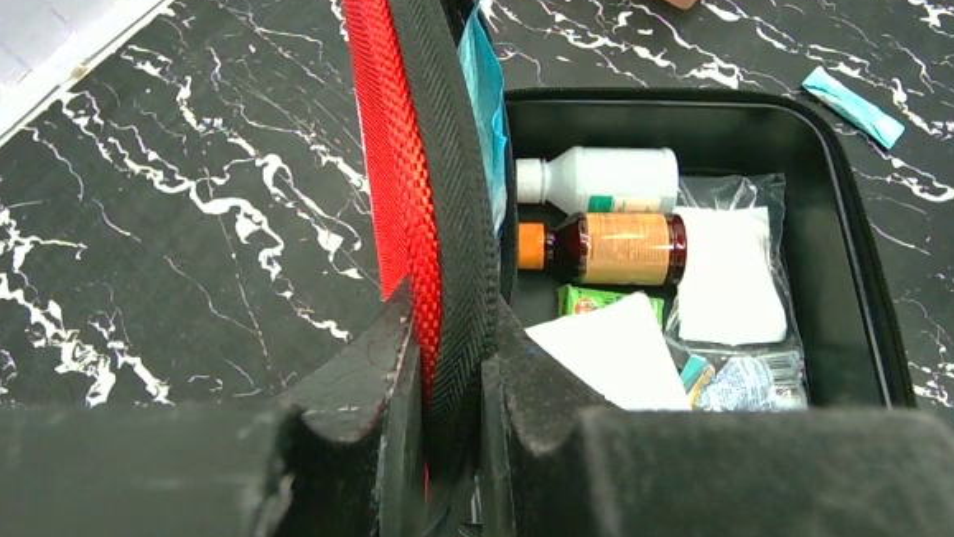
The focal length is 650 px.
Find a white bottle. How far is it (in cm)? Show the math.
Location: (592, 178)
Opposite edges: (596, 148), (597, 211)
Size in pixels = √((597 - 596)² + (211 - 148)²) = 63 px
Physical size ≈ 4.0 cm
Depth = focal length × physical size / size in pixels = 650 × 4.0 / 63 = 41.3 cm
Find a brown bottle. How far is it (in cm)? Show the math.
Location: (598, 246)
Opposite edges: (603, 213), (603, 284)
Size in pixels = 284 - 213 = 71 px
Physical size ≈ 4.2 cm
Depth = focal length × physical size / size in pixels = 650 × 4.2 / 71 = 38.5 cm
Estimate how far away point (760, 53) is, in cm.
48.8
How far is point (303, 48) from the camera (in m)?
0.509
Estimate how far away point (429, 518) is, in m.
0.109
